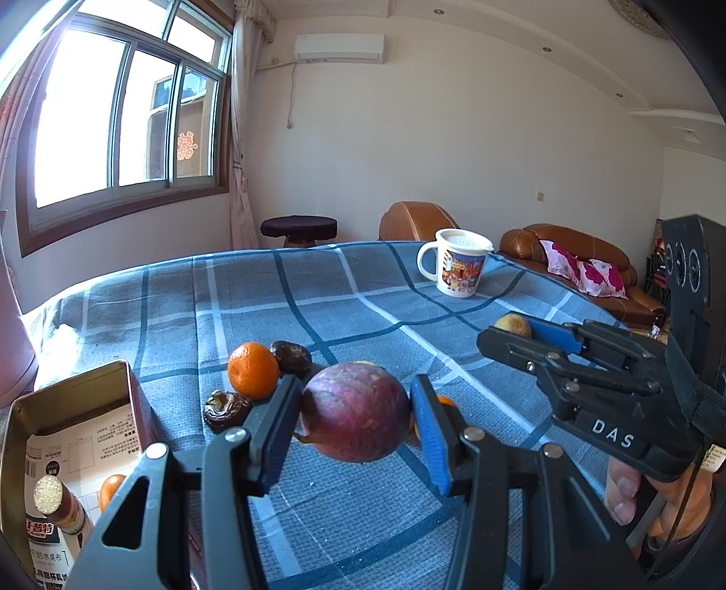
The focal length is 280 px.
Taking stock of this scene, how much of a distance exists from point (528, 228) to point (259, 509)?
2.89m

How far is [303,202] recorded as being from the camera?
7.703 ft

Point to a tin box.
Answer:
[132, 390]

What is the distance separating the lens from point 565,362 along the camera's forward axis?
0.332 ft

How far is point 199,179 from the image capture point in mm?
1665

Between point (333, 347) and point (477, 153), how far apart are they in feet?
8.41

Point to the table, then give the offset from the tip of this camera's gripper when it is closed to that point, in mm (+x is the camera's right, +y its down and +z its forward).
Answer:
(318, 282), offset (-55, -78, 281)

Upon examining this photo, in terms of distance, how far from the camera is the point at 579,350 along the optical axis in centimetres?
12.8

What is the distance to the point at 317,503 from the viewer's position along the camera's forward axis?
0.14 m

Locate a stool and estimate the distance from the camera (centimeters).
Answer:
(298, 228), 193.2 centimeters

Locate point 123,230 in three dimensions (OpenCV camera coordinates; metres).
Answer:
(-1.133, -0.391, 0.961)

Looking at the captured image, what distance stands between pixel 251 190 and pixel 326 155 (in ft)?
2.48

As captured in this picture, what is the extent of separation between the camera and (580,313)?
1.062 feet

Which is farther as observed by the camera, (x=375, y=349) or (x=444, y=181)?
(x=444, y=181)

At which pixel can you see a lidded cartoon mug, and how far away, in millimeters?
(458, 268), 420 millimeters

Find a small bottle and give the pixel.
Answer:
(61, 504)

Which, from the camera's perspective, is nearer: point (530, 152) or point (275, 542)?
point (275, 542)

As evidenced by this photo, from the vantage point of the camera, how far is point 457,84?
1763 mm

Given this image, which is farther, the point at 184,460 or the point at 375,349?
the point at 375,349

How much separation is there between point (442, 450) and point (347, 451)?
45 mm

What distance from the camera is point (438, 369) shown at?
0.877 feet

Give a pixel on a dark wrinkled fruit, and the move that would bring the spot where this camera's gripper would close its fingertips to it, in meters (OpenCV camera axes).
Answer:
(291, 356), offset (-0.055, 0.006, 0.107)

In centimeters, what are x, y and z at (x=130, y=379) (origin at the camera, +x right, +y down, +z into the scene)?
(-16.6, 5.1, 15.1)
